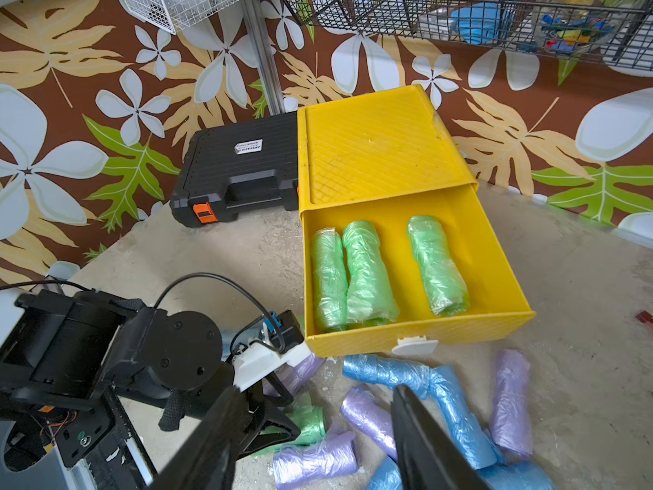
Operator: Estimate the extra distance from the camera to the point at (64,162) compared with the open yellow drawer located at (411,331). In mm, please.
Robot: 297 mm
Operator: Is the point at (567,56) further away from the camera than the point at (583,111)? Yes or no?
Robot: no
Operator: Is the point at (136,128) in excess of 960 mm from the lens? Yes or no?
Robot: no
